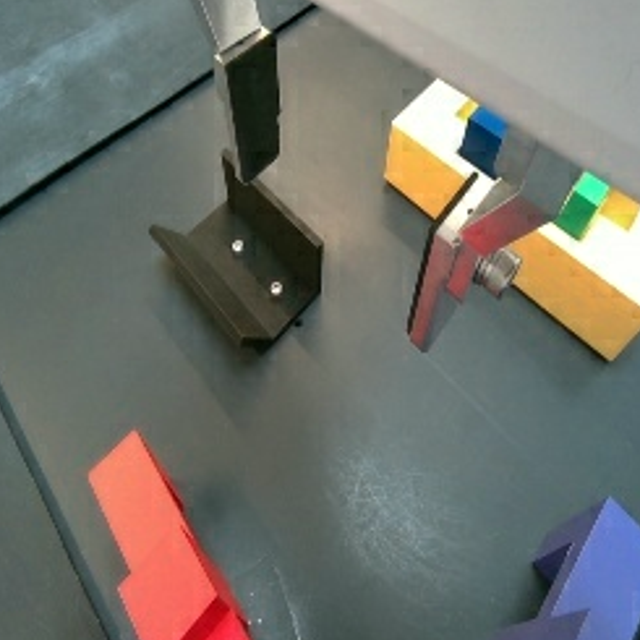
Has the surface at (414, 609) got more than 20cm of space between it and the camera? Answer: Yes.
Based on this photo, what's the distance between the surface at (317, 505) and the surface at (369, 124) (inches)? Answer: 12.5in.
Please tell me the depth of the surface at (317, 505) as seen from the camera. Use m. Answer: 0.280m.
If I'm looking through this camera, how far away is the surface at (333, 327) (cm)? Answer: 34.1cm.
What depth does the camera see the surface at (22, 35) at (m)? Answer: 0.509m.
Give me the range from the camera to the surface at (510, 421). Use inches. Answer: 12.1in.
